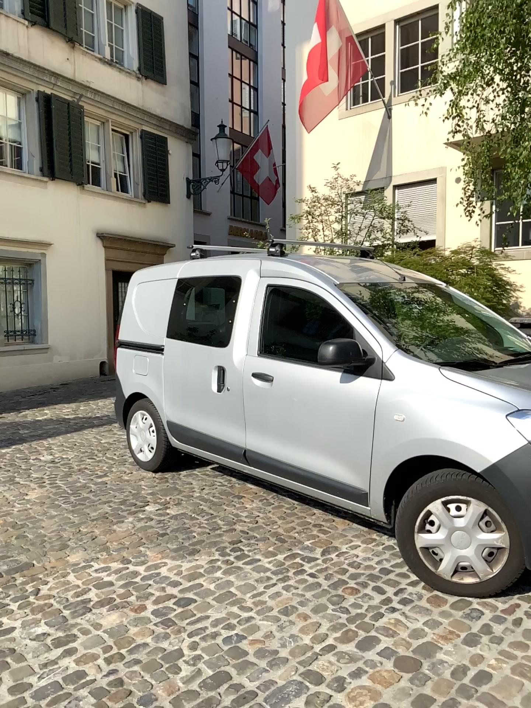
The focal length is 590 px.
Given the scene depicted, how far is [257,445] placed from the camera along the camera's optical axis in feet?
12.4

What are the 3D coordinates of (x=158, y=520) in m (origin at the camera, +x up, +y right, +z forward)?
(-1.08, -0.70, 3.77)

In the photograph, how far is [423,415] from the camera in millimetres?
2836

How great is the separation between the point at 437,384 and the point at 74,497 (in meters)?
2.71

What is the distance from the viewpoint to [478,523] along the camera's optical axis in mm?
2734

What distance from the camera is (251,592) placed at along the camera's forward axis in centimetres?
285

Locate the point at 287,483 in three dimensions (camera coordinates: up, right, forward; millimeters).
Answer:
(-911, 145, 4055)

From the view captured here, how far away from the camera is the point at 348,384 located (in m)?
3.20

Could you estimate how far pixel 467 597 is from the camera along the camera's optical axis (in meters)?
2.77

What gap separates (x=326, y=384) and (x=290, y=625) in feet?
4.19

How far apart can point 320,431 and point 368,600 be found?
943 millimetres

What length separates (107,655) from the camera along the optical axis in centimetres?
238

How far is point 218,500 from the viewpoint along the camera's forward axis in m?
4.11

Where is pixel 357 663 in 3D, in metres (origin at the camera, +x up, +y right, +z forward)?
(-1.21, 0.35, 2.29)

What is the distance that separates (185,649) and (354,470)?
1265 mm

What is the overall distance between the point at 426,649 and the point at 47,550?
2123 mm

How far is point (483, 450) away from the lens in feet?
8.54

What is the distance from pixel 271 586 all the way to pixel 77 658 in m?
0.95
